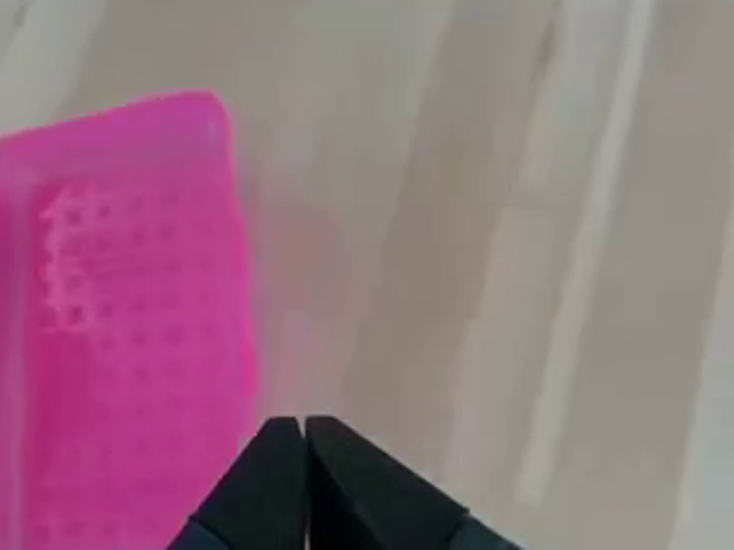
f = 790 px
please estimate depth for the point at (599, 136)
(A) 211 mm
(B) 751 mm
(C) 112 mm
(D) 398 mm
(D)
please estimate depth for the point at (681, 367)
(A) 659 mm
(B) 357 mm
(B)
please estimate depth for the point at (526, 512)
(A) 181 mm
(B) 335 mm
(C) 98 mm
(B)
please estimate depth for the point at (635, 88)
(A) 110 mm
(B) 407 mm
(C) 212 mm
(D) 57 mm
(B)
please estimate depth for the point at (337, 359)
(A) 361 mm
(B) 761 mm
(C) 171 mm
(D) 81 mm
(A)
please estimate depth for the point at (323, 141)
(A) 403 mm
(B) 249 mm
(A)
